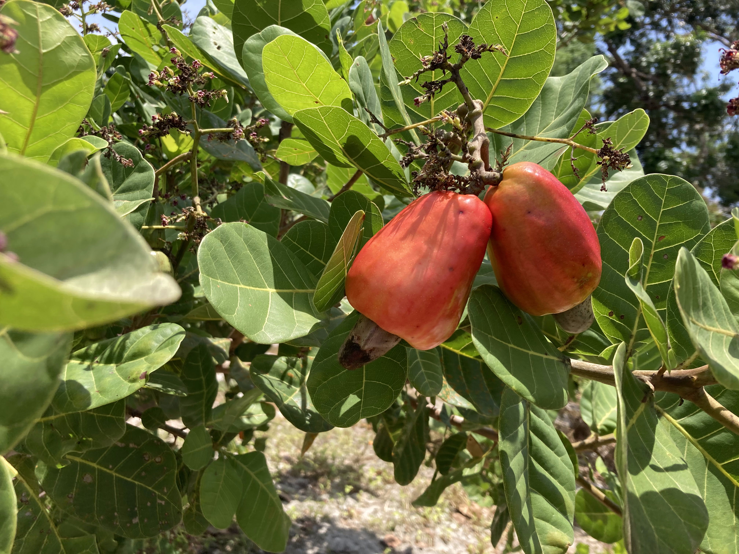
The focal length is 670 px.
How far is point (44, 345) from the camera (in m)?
0.24
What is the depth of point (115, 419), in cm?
39.8
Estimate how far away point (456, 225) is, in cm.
31.9
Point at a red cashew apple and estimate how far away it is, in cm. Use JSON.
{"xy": [417, 272], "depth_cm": 31.2}
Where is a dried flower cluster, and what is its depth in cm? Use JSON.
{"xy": [185, 80], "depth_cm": 43.0}
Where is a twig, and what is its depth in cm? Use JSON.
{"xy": [542, 139], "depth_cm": 39.4}
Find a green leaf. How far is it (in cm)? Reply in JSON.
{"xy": [661, 240], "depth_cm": 38.4}
